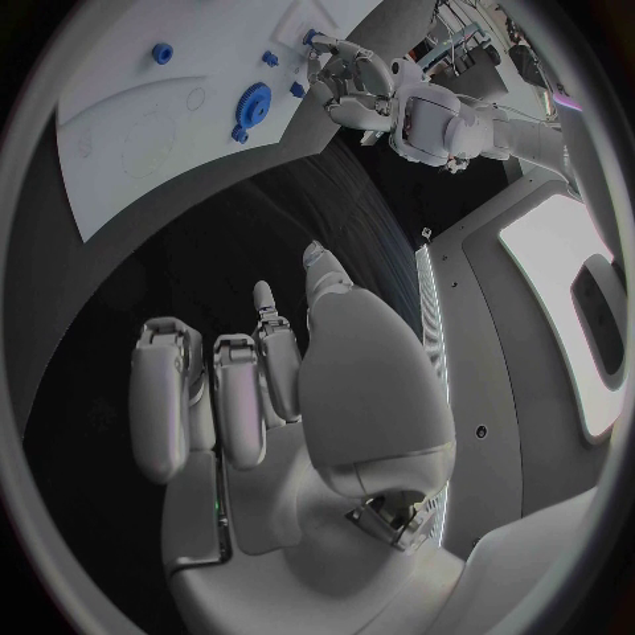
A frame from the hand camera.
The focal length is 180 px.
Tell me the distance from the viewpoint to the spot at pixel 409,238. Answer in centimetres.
About 282.9 centimetres from the camera.
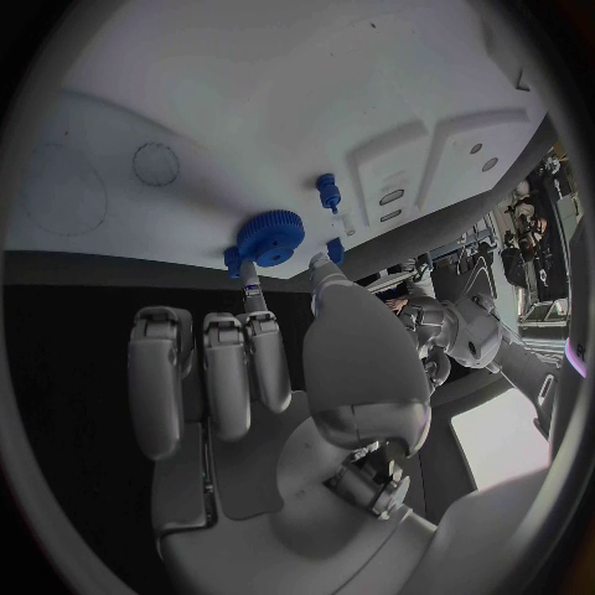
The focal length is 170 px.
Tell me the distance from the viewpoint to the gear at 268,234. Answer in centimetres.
About 12.4 centimetres from the camera.
